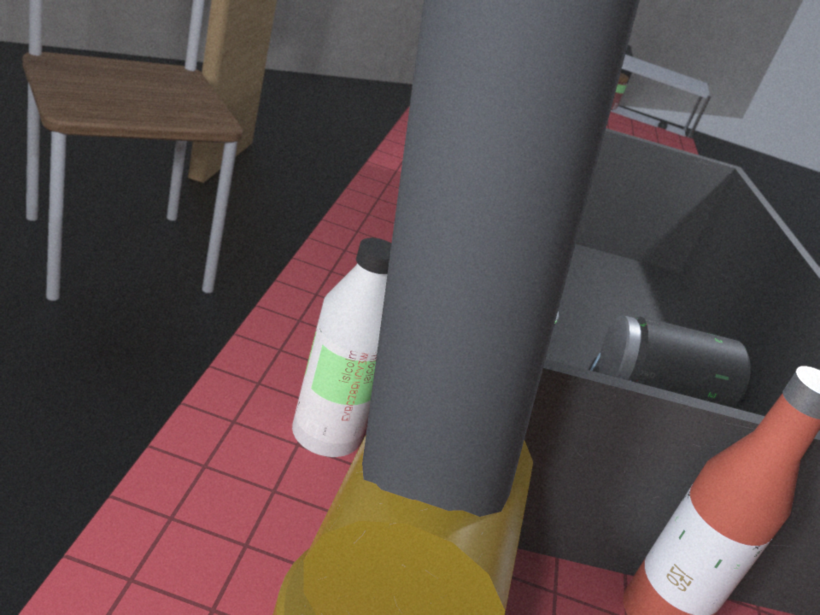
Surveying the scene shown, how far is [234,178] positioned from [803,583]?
235.5 centimetres

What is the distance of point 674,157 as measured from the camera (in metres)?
1.060

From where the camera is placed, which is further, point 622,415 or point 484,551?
point 622,415

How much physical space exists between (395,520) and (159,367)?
1538mm

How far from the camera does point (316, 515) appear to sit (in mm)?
598

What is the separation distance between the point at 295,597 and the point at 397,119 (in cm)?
331.4

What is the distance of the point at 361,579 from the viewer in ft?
1.336

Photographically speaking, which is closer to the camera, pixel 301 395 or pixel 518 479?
pixel 518 479

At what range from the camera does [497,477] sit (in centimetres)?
39.8

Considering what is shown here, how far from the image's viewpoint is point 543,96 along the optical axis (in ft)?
0.958

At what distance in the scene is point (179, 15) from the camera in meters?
3.411

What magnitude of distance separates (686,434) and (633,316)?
457mm

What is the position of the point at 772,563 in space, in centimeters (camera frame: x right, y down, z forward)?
(28.1, 19.8, 61.7)

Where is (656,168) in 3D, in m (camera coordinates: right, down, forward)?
(0.331, -0.186, 1.069)

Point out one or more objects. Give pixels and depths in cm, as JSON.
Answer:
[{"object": "jar", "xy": [676, 360], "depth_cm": 78.2}]

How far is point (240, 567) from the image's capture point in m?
0.543

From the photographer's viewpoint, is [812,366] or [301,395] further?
[812,366]

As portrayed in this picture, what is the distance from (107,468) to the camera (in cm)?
153.6
